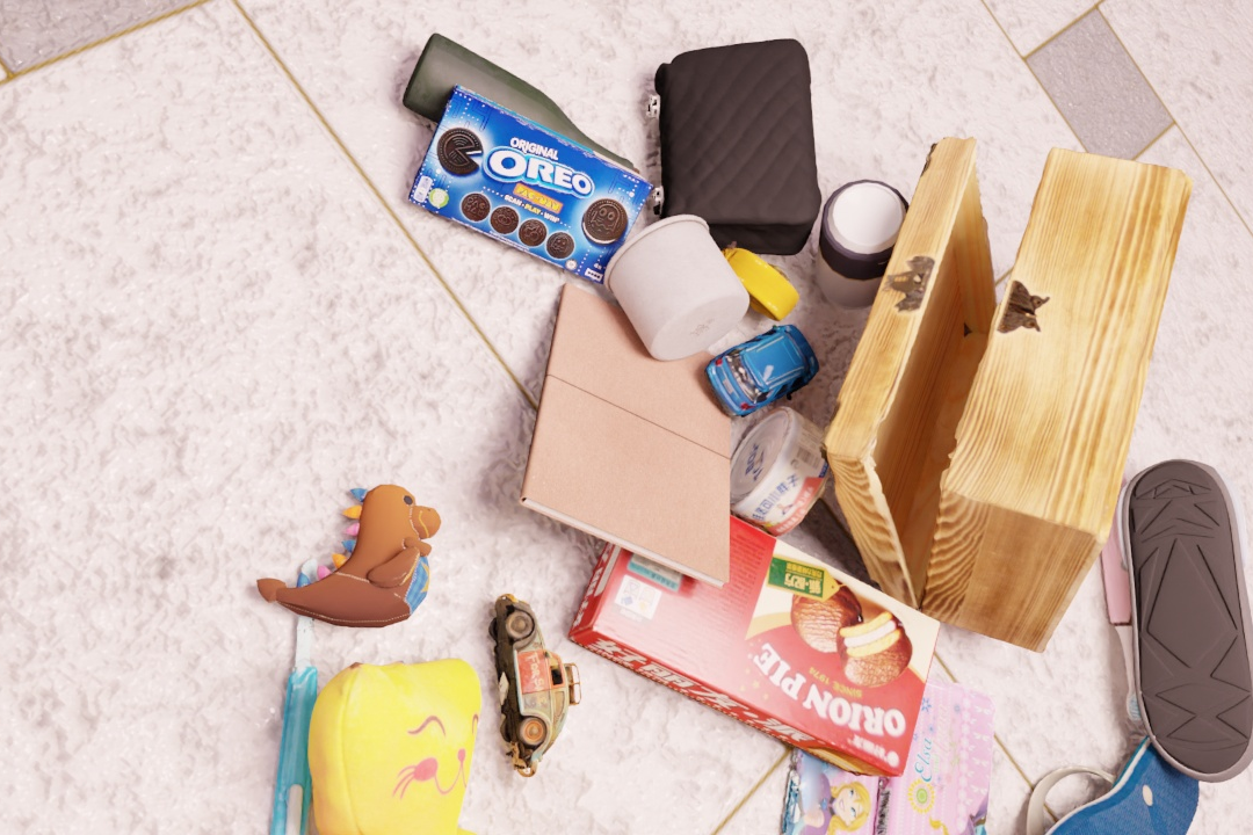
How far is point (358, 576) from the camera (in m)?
0.605
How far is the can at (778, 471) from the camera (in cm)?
75.7
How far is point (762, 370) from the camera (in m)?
0.764
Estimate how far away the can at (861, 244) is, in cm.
81.8
